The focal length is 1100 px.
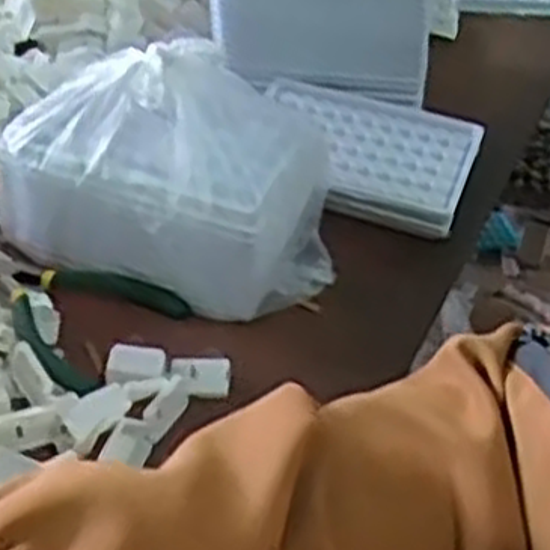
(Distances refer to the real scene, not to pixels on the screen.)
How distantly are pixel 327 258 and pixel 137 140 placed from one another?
0.121 metres

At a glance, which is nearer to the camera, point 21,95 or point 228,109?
point 228,109

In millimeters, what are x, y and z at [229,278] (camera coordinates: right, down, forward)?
(-22, 2, 525)

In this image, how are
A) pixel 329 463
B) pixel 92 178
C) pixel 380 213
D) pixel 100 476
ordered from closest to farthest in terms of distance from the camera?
pixel 100 476 < pixel 329 463 < pixel 92 178 < pixel 380 213

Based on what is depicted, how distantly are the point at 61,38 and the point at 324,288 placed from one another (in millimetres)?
256

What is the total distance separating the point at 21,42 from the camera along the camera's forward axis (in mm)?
701

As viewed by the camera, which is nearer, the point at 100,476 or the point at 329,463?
the point at 100,476

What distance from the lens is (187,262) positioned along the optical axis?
0.526 metres

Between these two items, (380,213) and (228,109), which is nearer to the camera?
(228,109)

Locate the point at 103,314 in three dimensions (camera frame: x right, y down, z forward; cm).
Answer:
(-8.3, 1.9, 53.5)

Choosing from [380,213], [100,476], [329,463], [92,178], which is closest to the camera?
[100,476]

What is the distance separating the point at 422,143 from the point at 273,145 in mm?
129

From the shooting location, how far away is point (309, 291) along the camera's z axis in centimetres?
55.8

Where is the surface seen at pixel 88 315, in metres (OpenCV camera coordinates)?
(-0.090, 0.020, 0.533)

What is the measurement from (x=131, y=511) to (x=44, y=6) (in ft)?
1.686

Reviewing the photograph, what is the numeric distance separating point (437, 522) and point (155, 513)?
8.6cm

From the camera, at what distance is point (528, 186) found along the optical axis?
3.844 feet

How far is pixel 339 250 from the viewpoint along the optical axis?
586 millimetres

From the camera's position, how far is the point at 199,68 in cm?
51.3

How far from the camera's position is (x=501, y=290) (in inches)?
68.03

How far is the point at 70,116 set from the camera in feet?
1.739

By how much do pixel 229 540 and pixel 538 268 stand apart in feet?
5.272

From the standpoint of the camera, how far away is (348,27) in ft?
2.163
